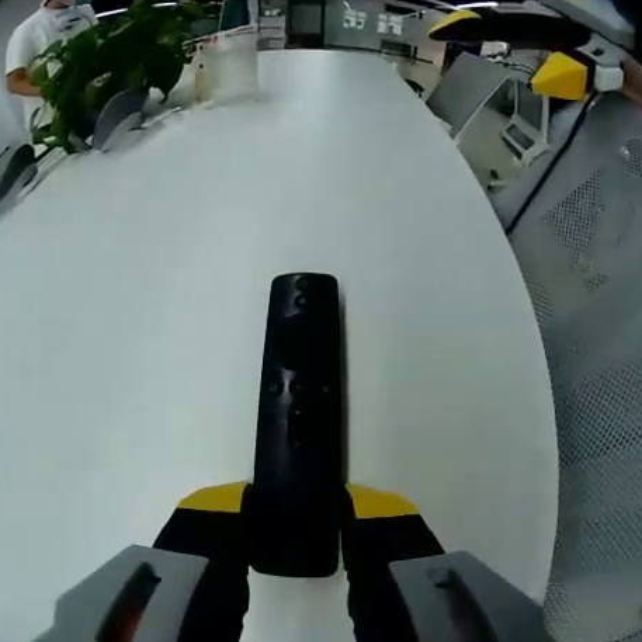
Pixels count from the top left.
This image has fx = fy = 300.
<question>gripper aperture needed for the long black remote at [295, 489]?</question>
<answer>Close to 0.036 metres.</answer>
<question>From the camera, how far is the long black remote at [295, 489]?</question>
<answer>That's 0.105 metres.</answer>
